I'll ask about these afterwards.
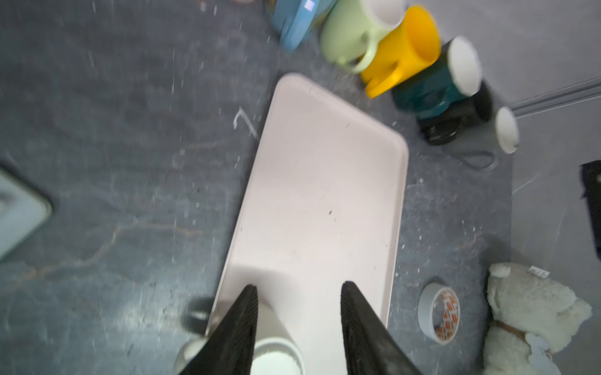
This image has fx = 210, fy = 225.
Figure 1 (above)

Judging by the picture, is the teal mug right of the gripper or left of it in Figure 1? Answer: right
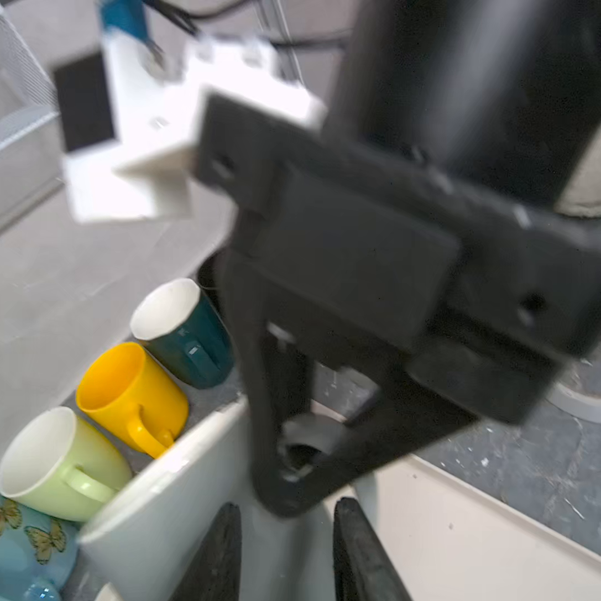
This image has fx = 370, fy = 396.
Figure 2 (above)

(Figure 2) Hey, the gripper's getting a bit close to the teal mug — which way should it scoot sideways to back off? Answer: right
